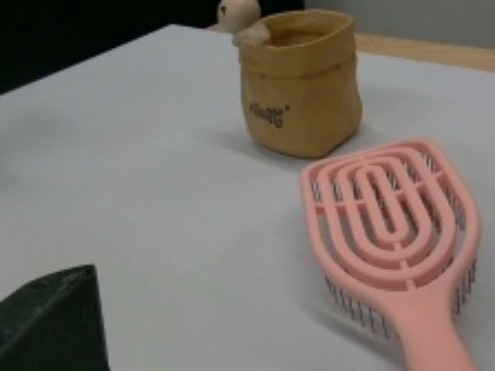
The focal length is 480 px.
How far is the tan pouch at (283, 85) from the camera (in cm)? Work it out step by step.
Real size ~ 7.3 cm
Edge pixels: (242, 90), (355, 78)
Apparent size = sqrt((355 - 242)**2 + (90 - 78)**2) = 114 px
Distance = focal length * real size / apparent size = 480 * 7.3 / 114 = 30.7 cm
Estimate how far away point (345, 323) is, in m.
0.21
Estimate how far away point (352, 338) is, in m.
0.20
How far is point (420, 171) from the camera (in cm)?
22.5
